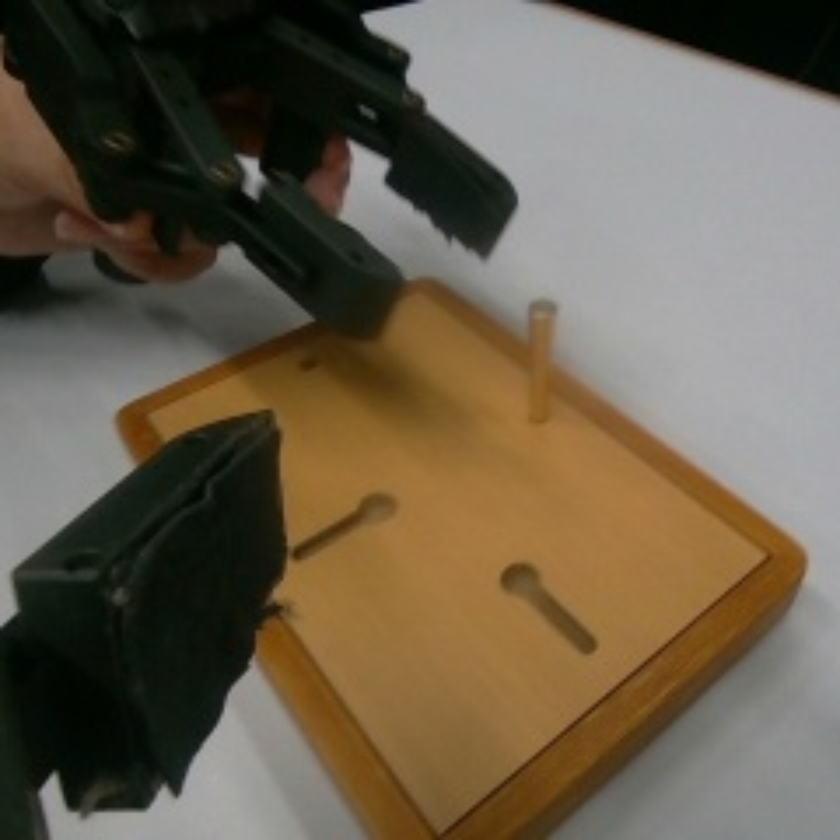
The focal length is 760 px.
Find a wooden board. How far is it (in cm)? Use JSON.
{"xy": [474, 694], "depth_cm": 16.6}
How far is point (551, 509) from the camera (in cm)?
20.4
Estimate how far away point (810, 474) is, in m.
0.241
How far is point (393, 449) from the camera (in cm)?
22.0
